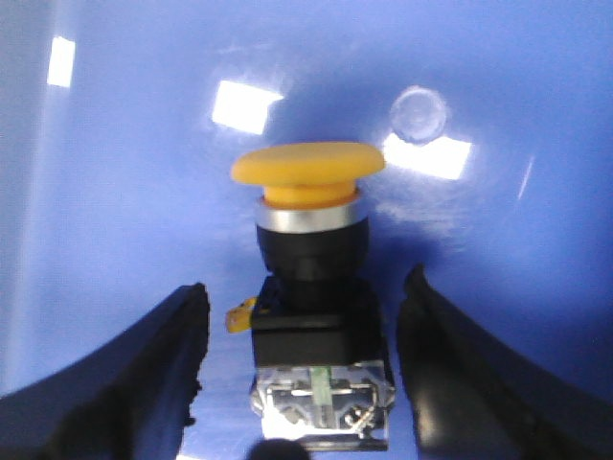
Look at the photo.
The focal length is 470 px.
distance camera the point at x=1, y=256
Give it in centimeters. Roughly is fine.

14

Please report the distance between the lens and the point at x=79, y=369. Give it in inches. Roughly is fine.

3

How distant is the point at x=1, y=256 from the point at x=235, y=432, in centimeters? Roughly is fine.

9

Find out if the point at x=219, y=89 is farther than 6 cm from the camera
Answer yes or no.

Yes.

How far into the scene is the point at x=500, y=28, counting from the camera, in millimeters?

129

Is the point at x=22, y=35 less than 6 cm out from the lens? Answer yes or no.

No.

